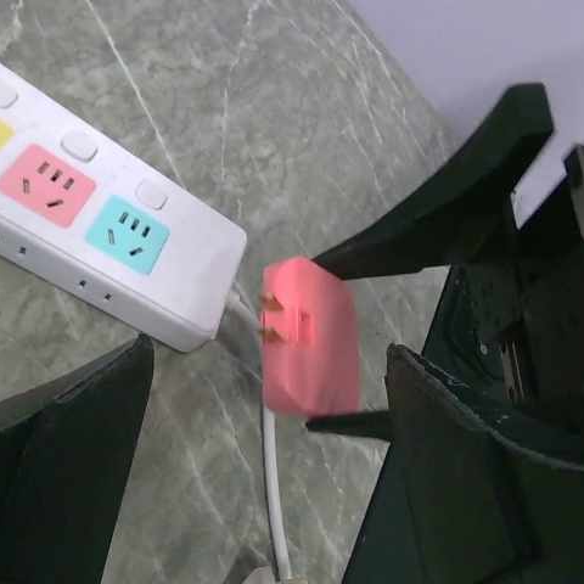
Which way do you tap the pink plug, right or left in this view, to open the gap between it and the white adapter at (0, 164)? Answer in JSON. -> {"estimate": "right"}
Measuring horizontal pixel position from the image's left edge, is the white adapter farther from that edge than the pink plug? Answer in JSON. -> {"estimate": "no"}
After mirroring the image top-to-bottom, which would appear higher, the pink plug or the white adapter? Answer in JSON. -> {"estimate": "the pink plug"}
